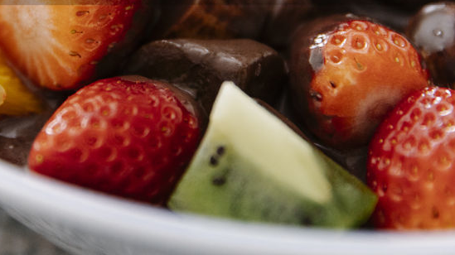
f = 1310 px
Operator: How far is it from the point at x=380, y=181 over to the point at x=340, y=43?
A. 1.2 cm
B. 2.4 cm
Robot: B.
Operator: Could you tell me how far apart the red strawberry at x=449, y=165 and the kiwi slice at x=265, y=172 really are?
A. 6.8 cm
B. 4.4 cm
C. 10.6 cm
D. 2.8 cm
Robot: D.
Operator: Estimate depth: the kiwi slice at x=265, y=172.
A. 5.8 cm
B. 13.1 cm
C. 8.7 cm
D. 19.7 cm
Robot: D.
